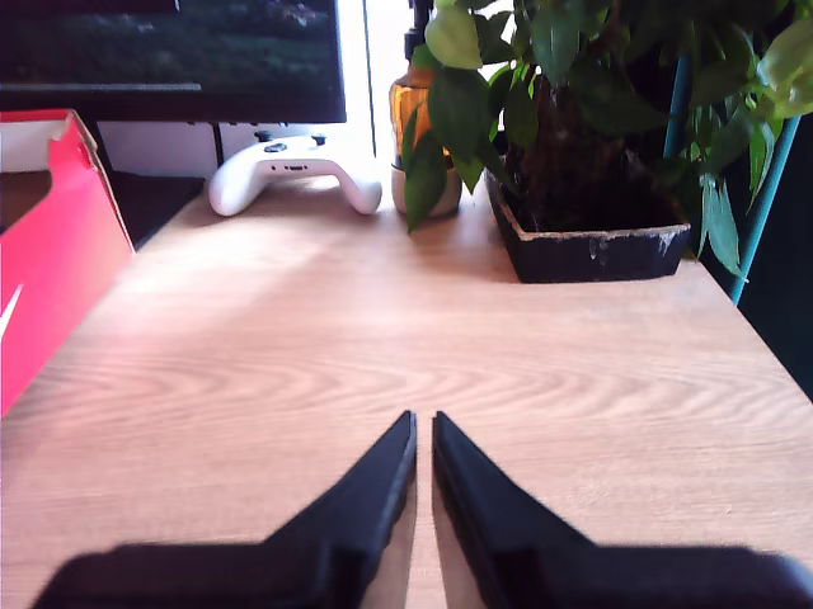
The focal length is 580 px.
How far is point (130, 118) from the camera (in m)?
0.416
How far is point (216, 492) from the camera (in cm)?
28.1
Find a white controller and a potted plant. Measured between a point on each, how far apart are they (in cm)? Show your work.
White controller: pixel (241, 178), depth ≈ 53.4 cm
Potted plant: pixel (588, 209), depth ≈ 47.7 cm
Difference across the image ≈ 30.5 cm
Depth difference = 53.4 − 47.7 = 5.7 cm
Distance = √(difference across the image² + depth difference²) = √(30.5² + 5.7²) = 31.0 cm
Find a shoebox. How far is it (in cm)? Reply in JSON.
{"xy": [66, 246], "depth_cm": 37.1}
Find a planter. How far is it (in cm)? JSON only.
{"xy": [639, 253], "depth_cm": 40.7}
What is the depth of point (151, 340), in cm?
38.3
